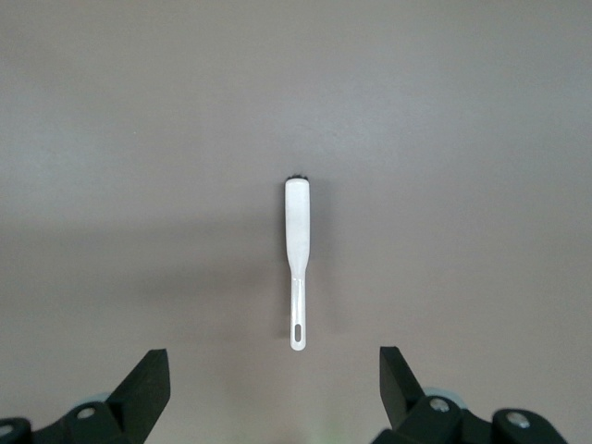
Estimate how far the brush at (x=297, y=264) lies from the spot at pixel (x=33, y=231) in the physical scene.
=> Straight line: 47 cm.
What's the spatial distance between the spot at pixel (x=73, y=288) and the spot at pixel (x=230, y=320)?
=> roughly 29 cm
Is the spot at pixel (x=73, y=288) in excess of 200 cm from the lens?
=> No.
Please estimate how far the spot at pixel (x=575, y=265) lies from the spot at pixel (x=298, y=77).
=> Around 59 cm.
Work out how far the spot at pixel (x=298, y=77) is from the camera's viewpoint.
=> The depth is 58 cm.
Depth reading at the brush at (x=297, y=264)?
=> Approximately 59 cm.
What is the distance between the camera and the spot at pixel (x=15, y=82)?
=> It's 58 cm away.
